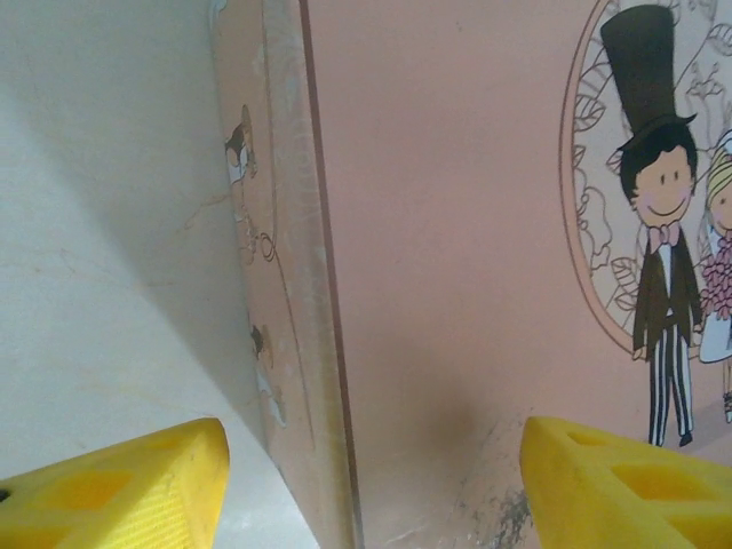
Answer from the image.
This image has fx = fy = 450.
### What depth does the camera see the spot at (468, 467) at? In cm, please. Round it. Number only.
9

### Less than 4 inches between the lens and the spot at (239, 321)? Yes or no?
no

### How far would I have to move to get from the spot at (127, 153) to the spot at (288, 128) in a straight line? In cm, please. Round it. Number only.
9

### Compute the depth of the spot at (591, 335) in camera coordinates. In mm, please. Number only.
110

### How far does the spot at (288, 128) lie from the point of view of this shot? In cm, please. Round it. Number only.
8

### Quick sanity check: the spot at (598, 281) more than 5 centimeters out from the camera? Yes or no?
yes

